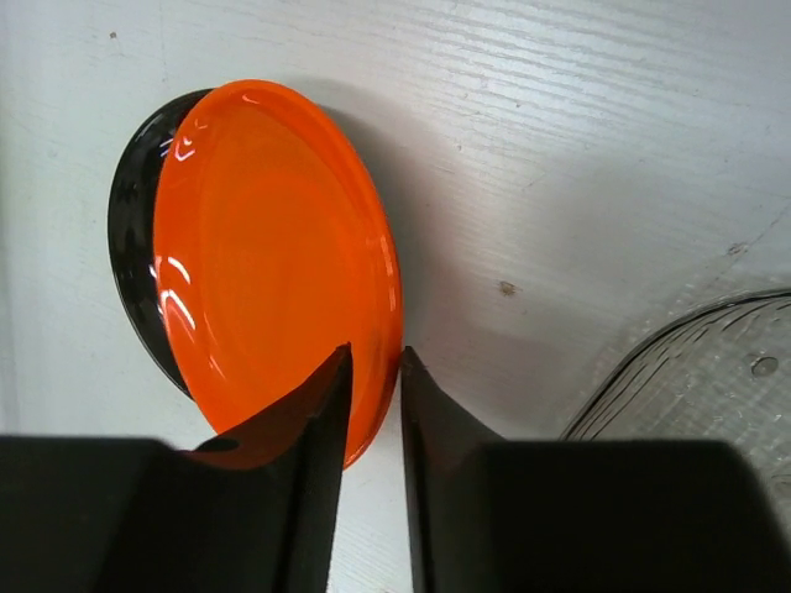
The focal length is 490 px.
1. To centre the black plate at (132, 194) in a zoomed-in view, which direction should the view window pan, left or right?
left
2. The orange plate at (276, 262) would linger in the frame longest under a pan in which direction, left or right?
left
